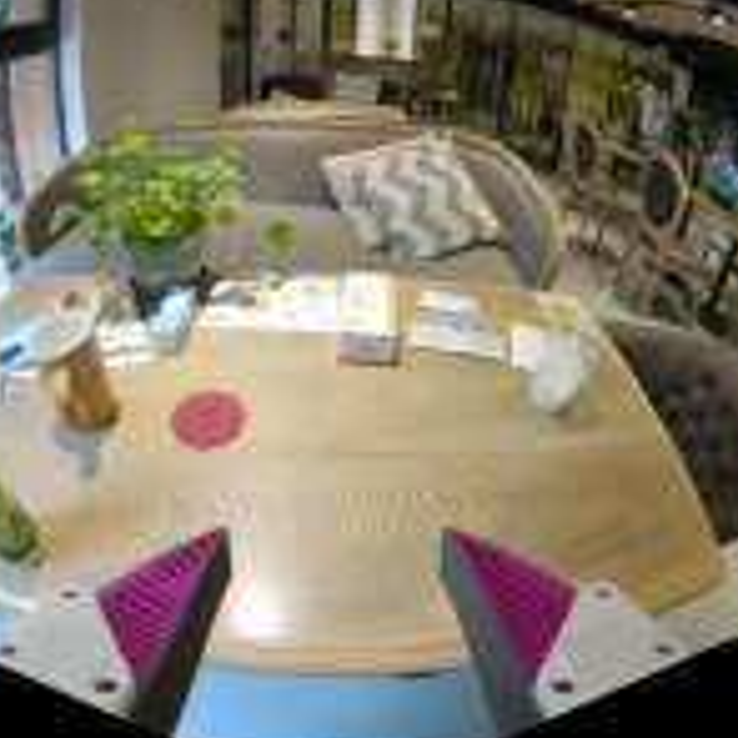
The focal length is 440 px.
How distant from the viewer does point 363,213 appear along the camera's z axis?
139.7cm

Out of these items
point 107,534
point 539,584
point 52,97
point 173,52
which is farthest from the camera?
point 173,52

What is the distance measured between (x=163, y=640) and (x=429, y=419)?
18.58 inches

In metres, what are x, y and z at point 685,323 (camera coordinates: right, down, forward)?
(2.070, -0.290, 2.279)

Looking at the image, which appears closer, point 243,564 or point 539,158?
point 243,564

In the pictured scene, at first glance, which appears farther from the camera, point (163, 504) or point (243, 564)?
point (163, 504)

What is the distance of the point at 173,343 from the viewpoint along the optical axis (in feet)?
1.85

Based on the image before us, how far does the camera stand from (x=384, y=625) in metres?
0.34

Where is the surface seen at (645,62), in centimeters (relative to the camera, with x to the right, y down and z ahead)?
(419.1, -446.2, 410.7)

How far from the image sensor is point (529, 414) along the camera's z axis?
21.90 inches

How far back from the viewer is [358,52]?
4.00 meters

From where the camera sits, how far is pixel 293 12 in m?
4.13

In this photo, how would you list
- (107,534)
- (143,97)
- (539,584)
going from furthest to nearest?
(143,97)
(107,534)
(539,584)

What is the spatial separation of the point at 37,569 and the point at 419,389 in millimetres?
508

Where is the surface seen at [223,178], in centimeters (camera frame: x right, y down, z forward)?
(-21.7, -29.2, 59.7)

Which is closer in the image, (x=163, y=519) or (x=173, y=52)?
(x=163, y=519)

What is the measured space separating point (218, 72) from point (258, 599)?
379.2cm

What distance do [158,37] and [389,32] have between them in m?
3.13

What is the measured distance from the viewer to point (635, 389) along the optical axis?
0.62 metres

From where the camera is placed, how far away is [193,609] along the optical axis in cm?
9.6

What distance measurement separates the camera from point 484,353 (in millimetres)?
640

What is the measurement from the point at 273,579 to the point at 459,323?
1.566 feet

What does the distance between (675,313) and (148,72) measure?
3.56m
